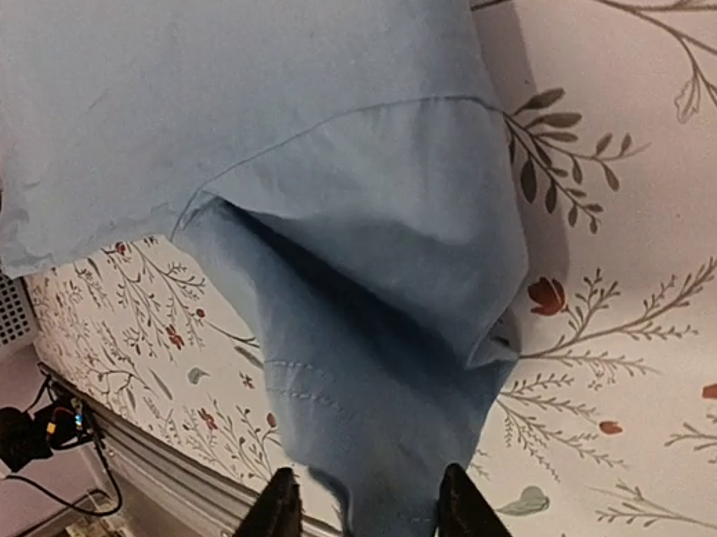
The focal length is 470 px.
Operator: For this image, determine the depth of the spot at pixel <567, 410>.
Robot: 0.137 m.
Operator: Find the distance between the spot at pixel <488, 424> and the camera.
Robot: 0.158 m.
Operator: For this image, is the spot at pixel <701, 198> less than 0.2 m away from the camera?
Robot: Yep.
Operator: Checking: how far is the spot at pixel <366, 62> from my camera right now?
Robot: 0.131 m.
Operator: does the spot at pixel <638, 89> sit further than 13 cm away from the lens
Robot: Nope.
